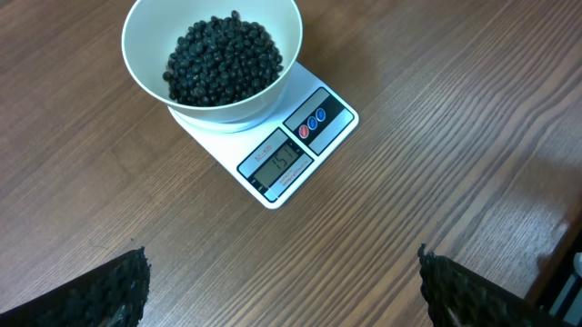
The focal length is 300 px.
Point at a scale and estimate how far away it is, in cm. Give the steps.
Location: (271, 148)
Edges: (220, 162), (308, 72)
Apparent span = √((308 - 220)² + (162 - 72)²) = 126 px
True span ≈ 14.9 cm
Distance from the camera = focal length × true span / apparent span = 300 × 14.9 / 126 = 35.5 cm
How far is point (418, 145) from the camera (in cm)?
35.3
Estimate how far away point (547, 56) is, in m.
0.395
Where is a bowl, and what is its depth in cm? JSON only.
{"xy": [160, 18], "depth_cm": 30.6}
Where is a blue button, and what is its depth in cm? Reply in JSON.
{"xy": [320, 113], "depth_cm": 34.0}
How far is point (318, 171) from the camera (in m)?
0.341
